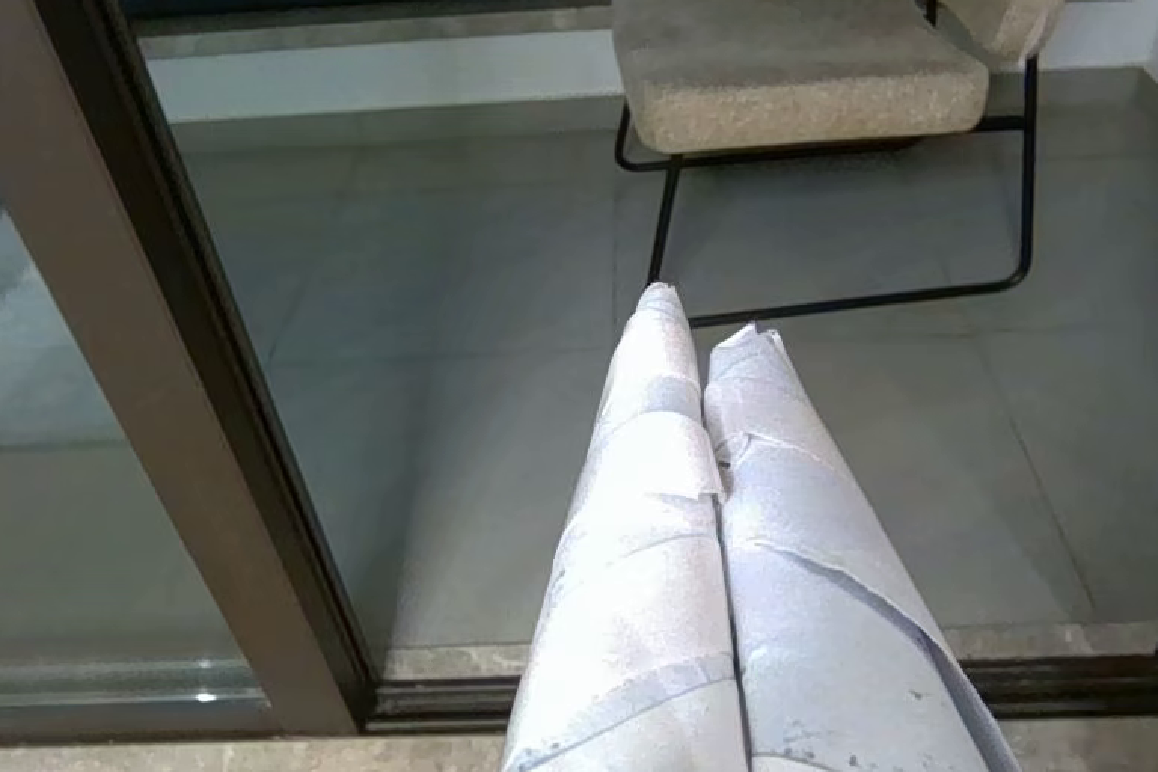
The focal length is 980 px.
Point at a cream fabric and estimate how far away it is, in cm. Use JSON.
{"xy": [777, 55], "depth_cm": 151.8}
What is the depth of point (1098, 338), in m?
1.604
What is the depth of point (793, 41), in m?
1.558
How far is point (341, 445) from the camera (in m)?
1.523
